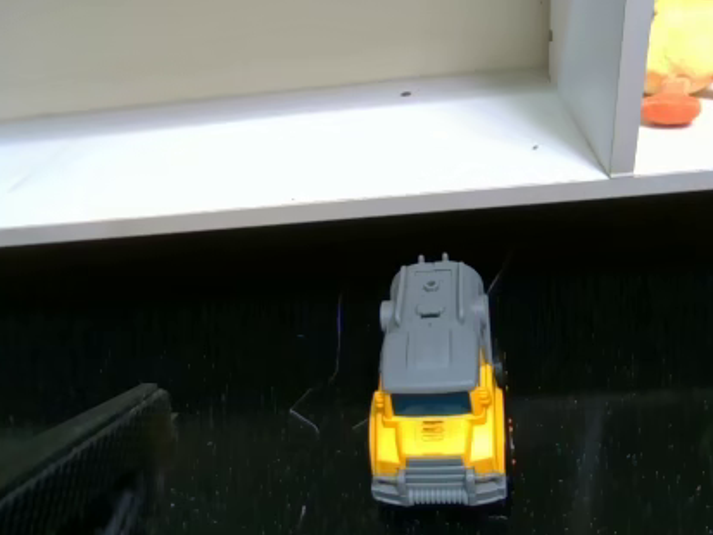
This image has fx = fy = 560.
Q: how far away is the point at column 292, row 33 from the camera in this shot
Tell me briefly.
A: I'd estimate 44.2 centimetres.
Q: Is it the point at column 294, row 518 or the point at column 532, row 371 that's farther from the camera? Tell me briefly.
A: The point at column 532, row 371 is further away.
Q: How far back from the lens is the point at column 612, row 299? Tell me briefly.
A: I'd estimate 33.3 centimetres.
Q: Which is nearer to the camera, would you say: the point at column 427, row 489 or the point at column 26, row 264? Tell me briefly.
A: The closer one is the point at column 427, row 489.
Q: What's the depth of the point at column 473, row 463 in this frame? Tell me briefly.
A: That's 22.0 centimetres.
